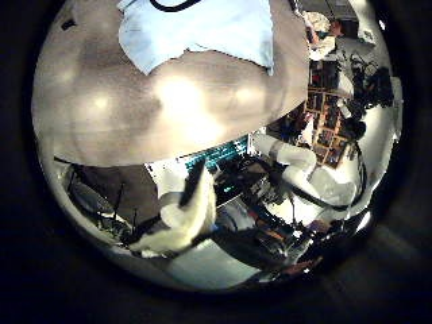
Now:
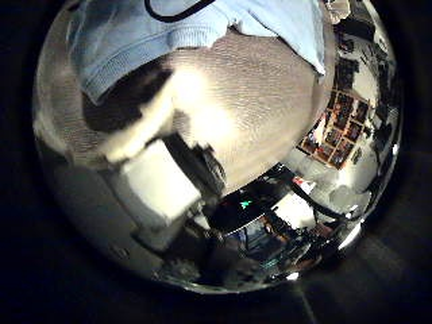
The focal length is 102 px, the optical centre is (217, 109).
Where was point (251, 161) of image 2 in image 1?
[209, 118]
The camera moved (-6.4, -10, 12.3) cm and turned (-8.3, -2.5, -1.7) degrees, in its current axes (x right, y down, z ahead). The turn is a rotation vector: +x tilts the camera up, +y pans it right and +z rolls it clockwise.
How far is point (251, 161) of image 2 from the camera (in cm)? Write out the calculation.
Same point in image 1: (209, 118)
Lens distortion: too large to triangulate
Depth ≈ 14.9 cm
